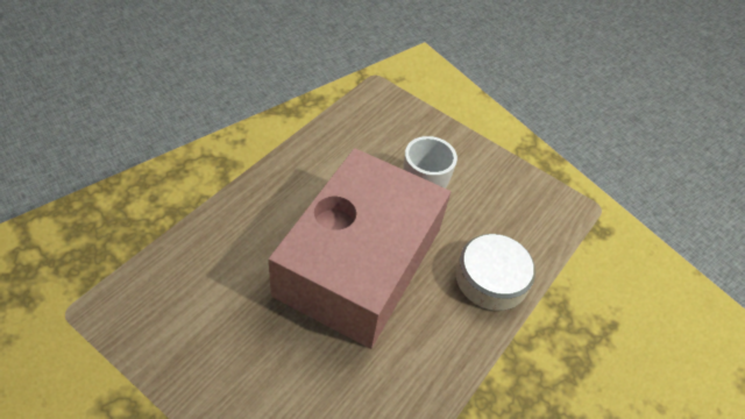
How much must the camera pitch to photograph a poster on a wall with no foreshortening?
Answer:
52 degrees
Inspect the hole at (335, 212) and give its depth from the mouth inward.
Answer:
2.4 cm
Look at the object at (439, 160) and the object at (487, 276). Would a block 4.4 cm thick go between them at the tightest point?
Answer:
yes
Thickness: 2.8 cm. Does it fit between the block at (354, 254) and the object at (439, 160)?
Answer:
no
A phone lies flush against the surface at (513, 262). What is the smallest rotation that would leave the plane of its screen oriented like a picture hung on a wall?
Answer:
90 degrees
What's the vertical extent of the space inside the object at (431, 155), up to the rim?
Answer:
5.7 cm
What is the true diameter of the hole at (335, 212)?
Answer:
4.5 cm
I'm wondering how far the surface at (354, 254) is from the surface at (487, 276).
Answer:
15.2 cm
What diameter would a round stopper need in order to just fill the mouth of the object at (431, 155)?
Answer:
5.4 cm
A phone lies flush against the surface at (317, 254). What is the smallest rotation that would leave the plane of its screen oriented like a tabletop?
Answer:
0 degrees
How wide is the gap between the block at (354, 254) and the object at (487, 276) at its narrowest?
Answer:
3.7 cm
